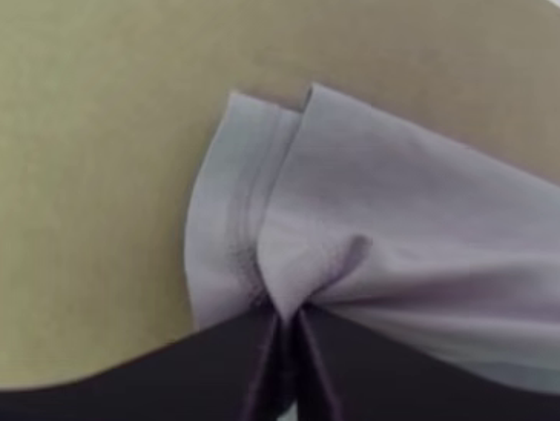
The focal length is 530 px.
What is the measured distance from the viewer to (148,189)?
162mm

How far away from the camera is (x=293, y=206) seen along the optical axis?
0.16 metres

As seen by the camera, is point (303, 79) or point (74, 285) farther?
point (303, 79)

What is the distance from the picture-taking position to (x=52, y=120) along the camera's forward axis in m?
0.16

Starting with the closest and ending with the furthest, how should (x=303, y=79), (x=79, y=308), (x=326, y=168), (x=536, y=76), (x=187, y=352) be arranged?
(x=187, y=352), (x=79, y=308), (x=326, y=168), (x=303, y=79), (x=536, y=76)

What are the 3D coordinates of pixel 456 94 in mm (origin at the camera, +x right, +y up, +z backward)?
(82, 53, -232)

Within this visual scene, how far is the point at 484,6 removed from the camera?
10.68 inches

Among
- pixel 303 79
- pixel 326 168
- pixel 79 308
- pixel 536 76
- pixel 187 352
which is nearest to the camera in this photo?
pixel 187 352

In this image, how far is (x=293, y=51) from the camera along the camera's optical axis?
20.4 centimetres

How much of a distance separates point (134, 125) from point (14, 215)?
0.162 ft

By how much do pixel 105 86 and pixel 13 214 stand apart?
5.4cm

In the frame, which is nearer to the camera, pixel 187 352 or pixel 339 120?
pixel 187 352

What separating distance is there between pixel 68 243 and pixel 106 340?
3.0 cm

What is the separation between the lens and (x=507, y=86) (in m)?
0.25

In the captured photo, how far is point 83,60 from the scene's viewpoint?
17.0cm

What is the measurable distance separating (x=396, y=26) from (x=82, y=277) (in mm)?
177

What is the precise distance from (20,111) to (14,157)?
1.6cm

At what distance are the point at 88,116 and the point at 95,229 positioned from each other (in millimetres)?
39

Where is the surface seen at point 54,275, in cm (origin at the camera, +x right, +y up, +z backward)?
(-6.5, -1.9, -14.2)

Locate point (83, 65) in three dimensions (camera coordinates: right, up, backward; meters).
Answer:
(-0.068, 0.049, -0.169)

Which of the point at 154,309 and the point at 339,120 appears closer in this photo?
the point at 154,309

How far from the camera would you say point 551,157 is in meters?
0.24

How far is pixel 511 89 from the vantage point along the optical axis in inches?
9.88
